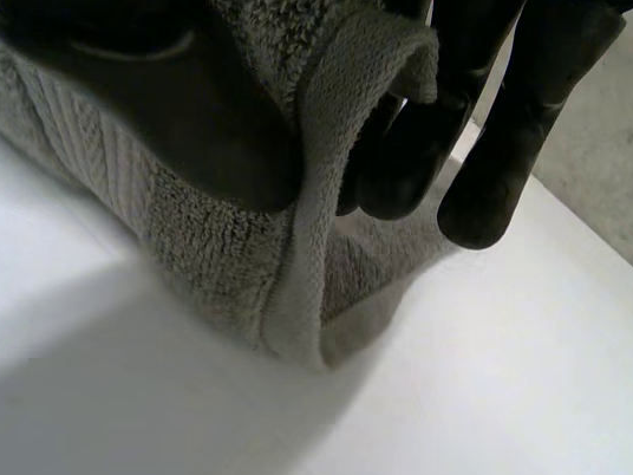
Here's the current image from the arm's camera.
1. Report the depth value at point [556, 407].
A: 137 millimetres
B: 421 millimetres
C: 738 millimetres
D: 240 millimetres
D
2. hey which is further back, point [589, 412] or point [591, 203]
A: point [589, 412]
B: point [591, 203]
B
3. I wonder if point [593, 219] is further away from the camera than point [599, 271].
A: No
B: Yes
B
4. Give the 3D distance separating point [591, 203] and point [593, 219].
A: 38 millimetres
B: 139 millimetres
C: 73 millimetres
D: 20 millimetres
D
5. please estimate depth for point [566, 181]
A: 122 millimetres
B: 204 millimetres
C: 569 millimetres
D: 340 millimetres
C
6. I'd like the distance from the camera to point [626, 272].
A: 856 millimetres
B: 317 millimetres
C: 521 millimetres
C
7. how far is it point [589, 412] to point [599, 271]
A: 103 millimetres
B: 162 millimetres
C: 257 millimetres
C
